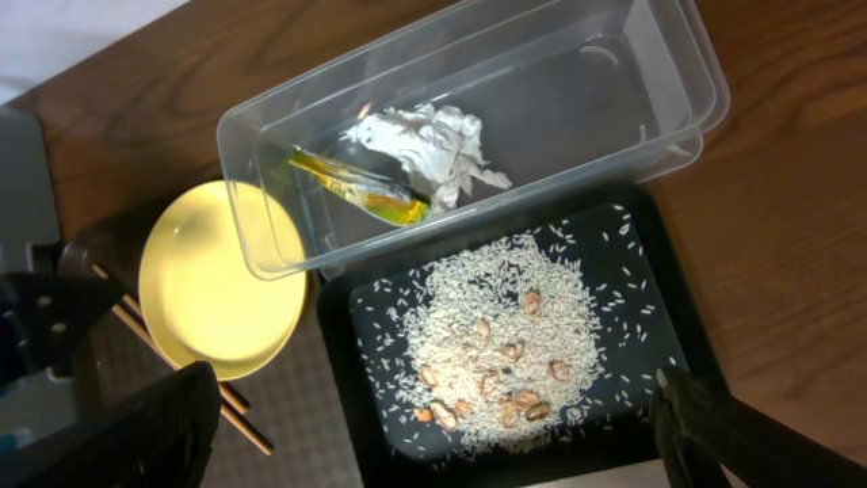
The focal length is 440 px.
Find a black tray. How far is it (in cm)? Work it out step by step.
Position in the image: (594, 212)
Edges: (343, 404), (691, 304)
Size in the image = √((691 - 343)² + (404 - 304)²) = 362 px
Actual size ≈ 28.4 cm
Depth = focal length · actual size / size in the image = 440 · 28.4 / 362 = 34.5 cm
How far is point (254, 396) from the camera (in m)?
0.413
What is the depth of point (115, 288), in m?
0.345
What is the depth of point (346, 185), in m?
0.360
